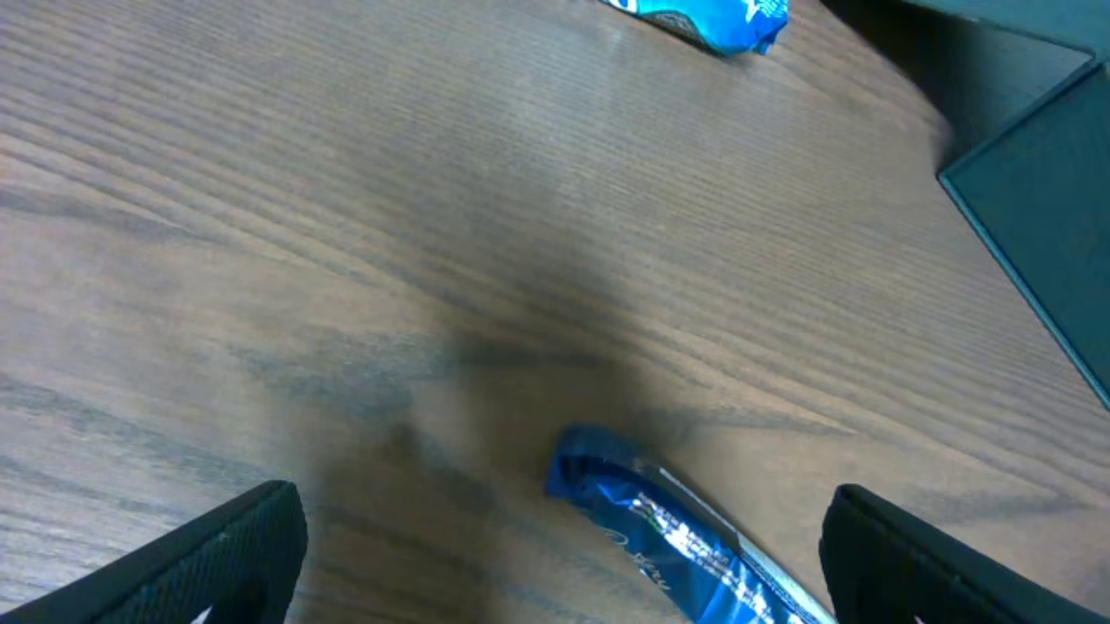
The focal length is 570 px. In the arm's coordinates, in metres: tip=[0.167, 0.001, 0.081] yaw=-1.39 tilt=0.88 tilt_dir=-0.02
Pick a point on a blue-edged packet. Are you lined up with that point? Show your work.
Blue-edged packet: pixel (725, 586)
Going straight down, the gripper lands at: (481, 529)
Error right in the image ≈ 0.077 m
Error up in the image ≈ -0.016 m
Image right, in the arm's axes = (cos(yaw), sin(yaw)) = (cos(-1.39), sin(-1.39)) = (0.180, -0.984)
Image up, in the arm's axes = (-sin(yaw), cos(yaw)) = (0.984, 0.180)
Move = error right × image right + error up × image up = 0.077 × (0.180, -0.984) + (-0.016) × (0.984, 0.180) = (-0.002, -0.079) m
New position = tip + move = (0.167, 0.001) + (-0.002, -0.079) = (0.165, -0.078) m
Distance to move = √((-0.002)² + (-0.079)²) = 0.079 m
Lined up (within 0.02 m)? 0.079 ≥ 0.02, so no
